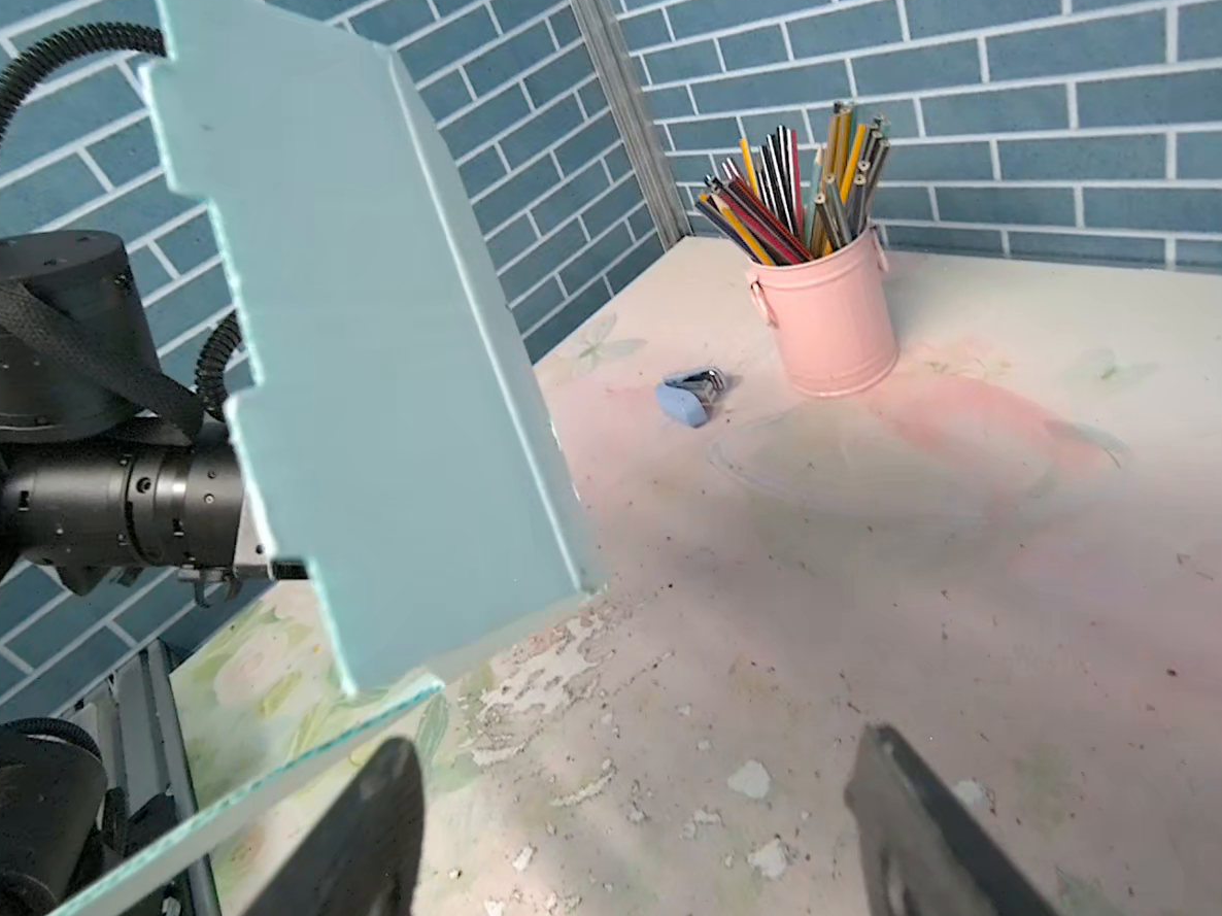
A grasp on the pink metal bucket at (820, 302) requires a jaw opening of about 8.5 centimeters.
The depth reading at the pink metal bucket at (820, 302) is 51.4 centimeters.
